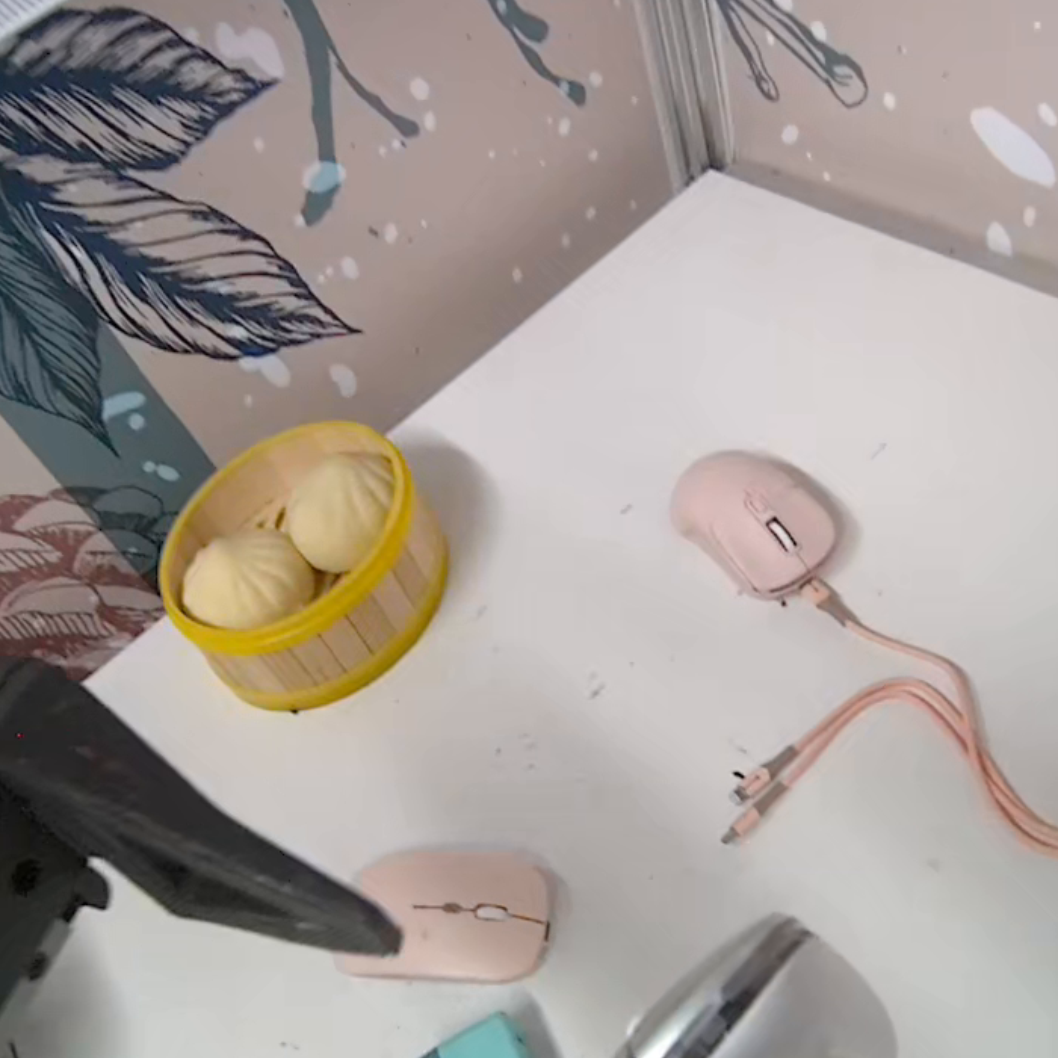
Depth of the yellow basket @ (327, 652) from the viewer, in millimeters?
I'd say 571 mm.
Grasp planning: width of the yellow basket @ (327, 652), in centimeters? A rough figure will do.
15 cm or so.
